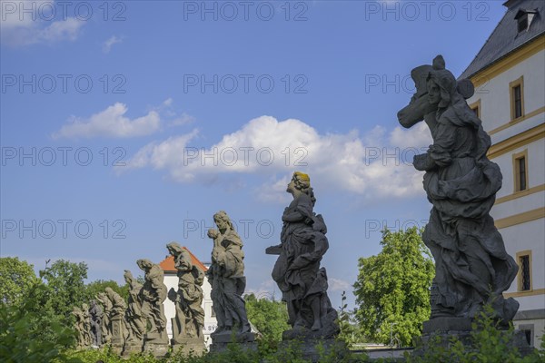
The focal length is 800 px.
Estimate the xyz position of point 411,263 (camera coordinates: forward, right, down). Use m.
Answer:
(48.12, 8.34, 4.95)

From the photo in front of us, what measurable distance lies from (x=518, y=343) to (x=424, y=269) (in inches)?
1628

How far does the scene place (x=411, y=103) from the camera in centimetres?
884

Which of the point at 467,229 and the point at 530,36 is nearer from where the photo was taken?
the point at 467,229

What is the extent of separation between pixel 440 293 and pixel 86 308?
39896 millimetres

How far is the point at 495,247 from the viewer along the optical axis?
26.2ft

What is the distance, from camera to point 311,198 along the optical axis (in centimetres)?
1289

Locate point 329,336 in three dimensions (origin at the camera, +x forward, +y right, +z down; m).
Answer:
(12.03, 0.85, 2.33)

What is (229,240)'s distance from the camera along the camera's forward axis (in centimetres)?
1742

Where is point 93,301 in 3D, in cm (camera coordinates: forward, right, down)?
(4472, -1003, 673)

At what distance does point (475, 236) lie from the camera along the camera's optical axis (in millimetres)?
8023

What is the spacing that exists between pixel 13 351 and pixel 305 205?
28.0 feet

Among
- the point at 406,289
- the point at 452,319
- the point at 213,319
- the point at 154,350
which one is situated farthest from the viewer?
the point at 213,319

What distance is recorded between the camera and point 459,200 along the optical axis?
7.97m

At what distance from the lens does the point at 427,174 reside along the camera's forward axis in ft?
27.8

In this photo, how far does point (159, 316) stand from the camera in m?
26.4

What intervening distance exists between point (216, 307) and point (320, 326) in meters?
5.78

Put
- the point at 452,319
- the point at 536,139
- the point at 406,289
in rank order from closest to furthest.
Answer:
the point at 452,319
the point at 536,139
the point at 406,289

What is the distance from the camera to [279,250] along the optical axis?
1277cm

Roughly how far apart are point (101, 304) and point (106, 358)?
57.7 ft

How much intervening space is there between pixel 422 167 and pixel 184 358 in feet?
17.1

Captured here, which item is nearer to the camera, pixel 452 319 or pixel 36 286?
pixel 36 286

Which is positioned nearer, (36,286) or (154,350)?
(36,286)
